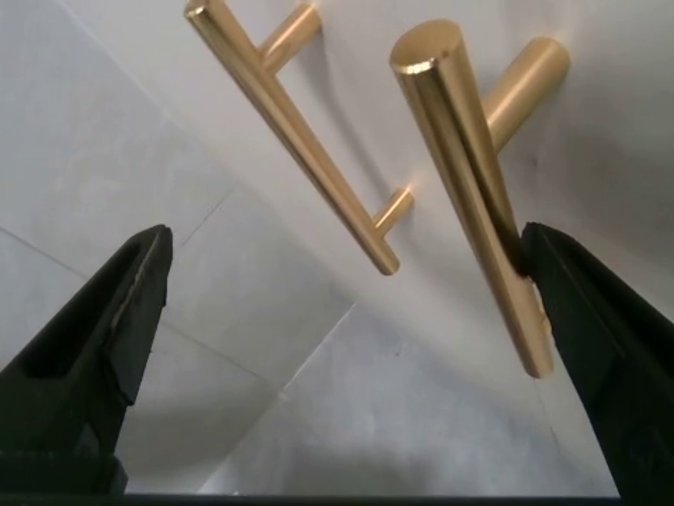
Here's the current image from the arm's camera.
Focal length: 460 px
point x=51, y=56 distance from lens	40 cm
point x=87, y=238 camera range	49 cm
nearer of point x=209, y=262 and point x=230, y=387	point x=209, y=262
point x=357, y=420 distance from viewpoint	78 cm
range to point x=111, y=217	50 cm
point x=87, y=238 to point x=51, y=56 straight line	19 cm
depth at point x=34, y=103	41 cm
